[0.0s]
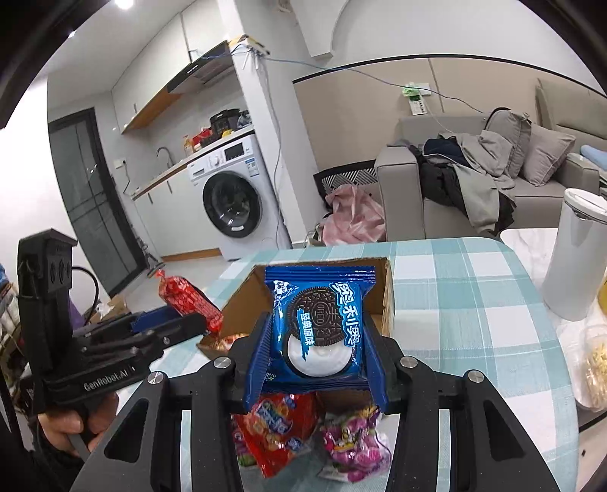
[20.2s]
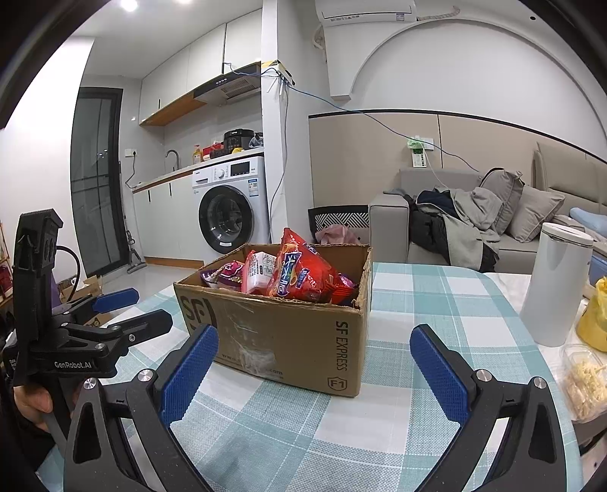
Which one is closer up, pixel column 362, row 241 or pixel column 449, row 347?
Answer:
pixel column 449, row 347
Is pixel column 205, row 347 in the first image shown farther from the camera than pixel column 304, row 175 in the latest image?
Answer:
No
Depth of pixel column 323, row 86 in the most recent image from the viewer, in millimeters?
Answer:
1623
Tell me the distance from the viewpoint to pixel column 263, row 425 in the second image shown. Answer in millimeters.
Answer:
171
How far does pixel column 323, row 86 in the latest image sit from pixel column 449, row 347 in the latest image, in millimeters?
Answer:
2160
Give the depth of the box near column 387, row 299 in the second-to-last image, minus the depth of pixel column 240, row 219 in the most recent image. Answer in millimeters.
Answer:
-1414
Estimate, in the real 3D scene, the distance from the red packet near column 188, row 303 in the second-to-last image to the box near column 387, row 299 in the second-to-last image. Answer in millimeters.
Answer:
176
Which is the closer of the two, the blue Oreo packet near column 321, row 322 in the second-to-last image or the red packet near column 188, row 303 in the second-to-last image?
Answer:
blue Oreo packet
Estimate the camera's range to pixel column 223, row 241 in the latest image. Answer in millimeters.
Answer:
1599
